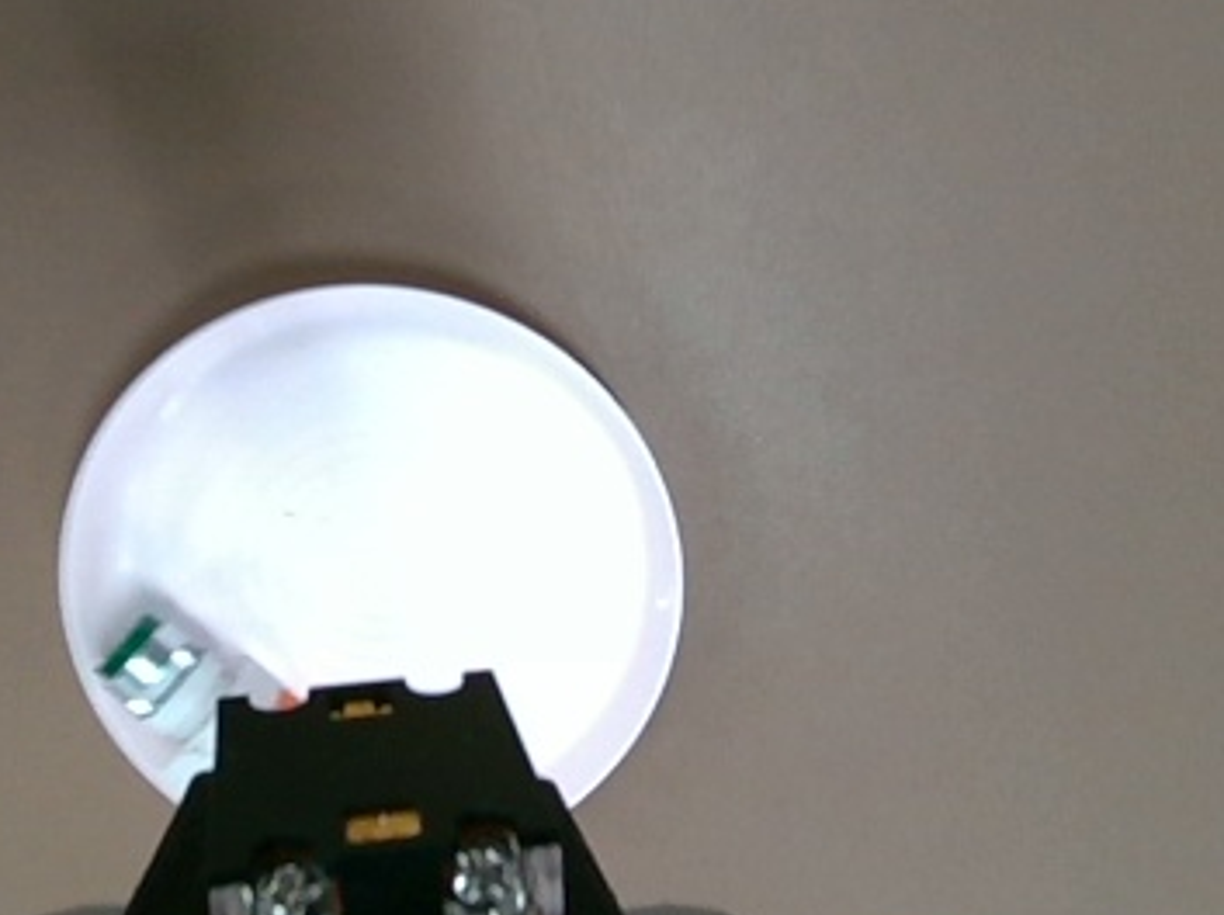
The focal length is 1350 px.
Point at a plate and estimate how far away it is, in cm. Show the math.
Location: (348, 486)
Edge pixels: (64, 540), (677, 545)
Size in the image = √((677 − 64)² + (545 − 540)²) = 613 px
True size ≈ 18.4 cm
Distance from the camera = focal length × true size ÷ size in the image = 1350 × 18.4 ÷ 613 = 40.5 cm
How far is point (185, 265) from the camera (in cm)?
39.9
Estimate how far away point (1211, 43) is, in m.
0.380
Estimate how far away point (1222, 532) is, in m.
0.409
